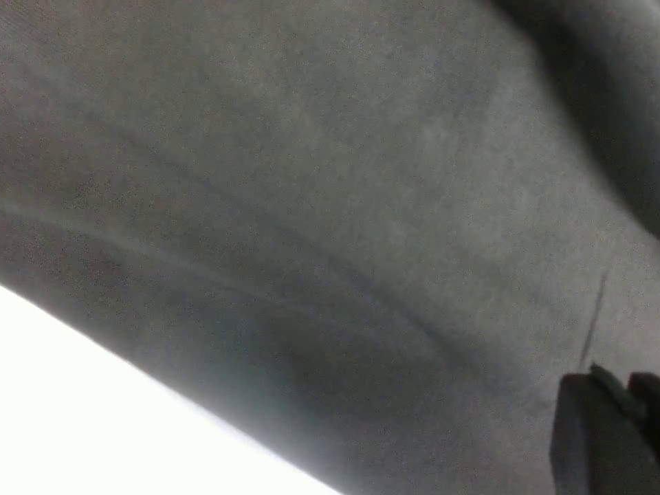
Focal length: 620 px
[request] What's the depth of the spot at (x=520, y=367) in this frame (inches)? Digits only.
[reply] 7.2
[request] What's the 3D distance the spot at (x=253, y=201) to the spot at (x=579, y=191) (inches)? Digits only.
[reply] 3.8
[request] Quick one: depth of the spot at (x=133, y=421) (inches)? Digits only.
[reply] 7.4
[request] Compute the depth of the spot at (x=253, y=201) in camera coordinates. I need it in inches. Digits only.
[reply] 7.1
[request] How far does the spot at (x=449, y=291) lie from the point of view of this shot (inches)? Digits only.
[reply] 7.1
